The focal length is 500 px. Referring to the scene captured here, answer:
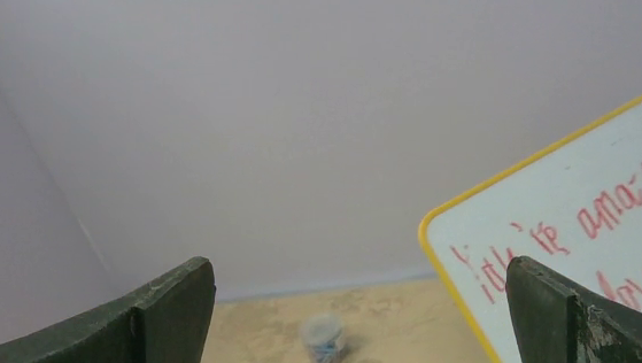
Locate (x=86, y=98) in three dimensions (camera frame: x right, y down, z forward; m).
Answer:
(-0.395, -0.140, 0.892)

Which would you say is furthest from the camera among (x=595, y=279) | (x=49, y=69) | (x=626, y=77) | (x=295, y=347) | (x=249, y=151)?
(x=49, y=69)

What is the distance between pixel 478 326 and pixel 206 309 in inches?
12.70

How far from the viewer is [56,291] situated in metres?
0.970

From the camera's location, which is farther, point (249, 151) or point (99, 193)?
point (99, 193)

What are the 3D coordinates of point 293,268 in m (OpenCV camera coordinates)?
(-0.049, 0.158, 0.907)

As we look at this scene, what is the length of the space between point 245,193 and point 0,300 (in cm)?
45.0

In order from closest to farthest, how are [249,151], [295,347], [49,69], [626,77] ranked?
[626,77] → [295,347] → [249,151] → [49,69]

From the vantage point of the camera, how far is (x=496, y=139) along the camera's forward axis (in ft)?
2.251

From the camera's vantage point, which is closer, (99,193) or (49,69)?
(49,69)

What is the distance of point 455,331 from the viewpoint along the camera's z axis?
0.647 metres

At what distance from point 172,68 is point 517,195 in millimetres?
577

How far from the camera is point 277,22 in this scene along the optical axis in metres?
0.721

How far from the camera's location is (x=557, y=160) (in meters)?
0.468

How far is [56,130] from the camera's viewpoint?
947mm

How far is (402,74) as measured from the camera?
2.273 feet

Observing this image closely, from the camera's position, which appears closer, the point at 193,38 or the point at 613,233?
the point at 613,233

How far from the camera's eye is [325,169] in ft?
2.617

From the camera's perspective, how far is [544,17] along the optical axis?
23.74 inches

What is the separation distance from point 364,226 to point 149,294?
71.8cm

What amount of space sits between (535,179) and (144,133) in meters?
0.664

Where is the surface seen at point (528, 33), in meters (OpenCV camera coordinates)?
(0.261, -0.185, 0.617)

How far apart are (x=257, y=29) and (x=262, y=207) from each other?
0.964 ft
